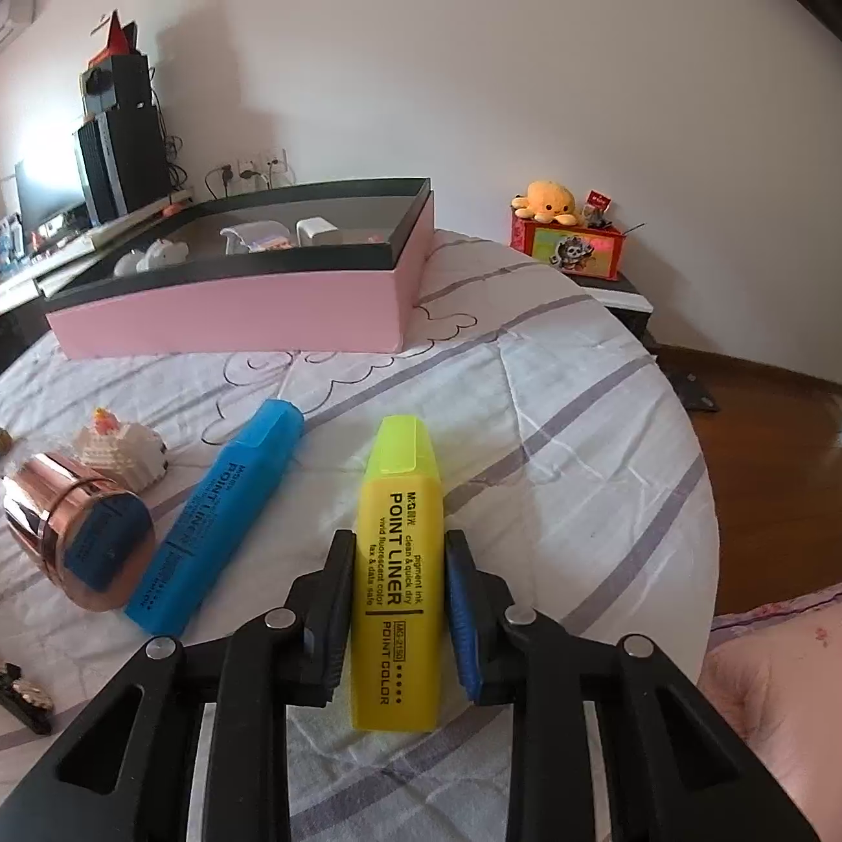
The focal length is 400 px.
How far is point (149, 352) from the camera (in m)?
0.229
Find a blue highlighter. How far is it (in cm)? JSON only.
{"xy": [243, 478], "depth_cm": 13.1}
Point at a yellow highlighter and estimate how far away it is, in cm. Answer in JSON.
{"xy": [398, 574], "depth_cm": 10.1}
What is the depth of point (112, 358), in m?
0.233
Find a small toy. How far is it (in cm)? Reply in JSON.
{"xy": [545, 203], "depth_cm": 91.5}
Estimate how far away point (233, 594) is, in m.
0.113
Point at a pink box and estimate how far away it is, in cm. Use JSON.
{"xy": [254, 305], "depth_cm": 19.7}
